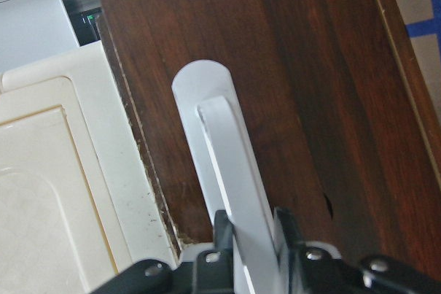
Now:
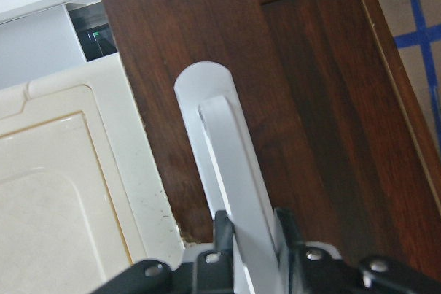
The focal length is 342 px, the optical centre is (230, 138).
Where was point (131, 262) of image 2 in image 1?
[116, 270]
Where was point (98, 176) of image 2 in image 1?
[80, 177]
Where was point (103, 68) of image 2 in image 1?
[85, 58]
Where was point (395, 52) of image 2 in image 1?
[407, 41]
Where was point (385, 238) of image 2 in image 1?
[391, 243]
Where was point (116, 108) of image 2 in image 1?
[99, 102]
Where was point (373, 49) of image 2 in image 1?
[382, 38]
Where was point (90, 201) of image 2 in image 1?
[70, 204]
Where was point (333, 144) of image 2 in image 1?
[337, 143]
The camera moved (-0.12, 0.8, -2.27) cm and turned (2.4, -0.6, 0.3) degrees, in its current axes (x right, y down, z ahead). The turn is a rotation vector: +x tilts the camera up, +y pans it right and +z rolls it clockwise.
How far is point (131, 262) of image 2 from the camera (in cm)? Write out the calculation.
Match in image 1: (116, 270)
Lens distortion: small
Corrected for the turn = (116, 270) rotated by (-2.4, 0.6, -0.3) degrees = (119, 287)
Shift in y = 287 - 262 = 25 px
Pixels from centre = 287 - 138 = 149 px
Depth = (focal length · move down - pixels from centre · move ahead) / shift = (342 · 0.8 - 149 · (-2.27)) / 25 = (273.6 - (-338.23)) / 25 = 611.83 / 25 = 24.5 cm
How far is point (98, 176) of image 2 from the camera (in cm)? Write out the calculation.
Match in image 1: (80, 177)
Lens distortion: small
Corrected for the turn = (80, 177) rotated by (-2.4, 0.6, -0.3) degrees = (84, 192)
Shift in y = 192 - 176 = 16 px
Pixels from centre = 192 - 138 = 54 px
Depth = (focal length · move down - pixels from centre · move ahead) / shift = (342 · 0.8 - 54 · (-2.27)) / 16 = (273.6 - (-122.58)) / 16 = 396.18 / 16 = 24.8 cm
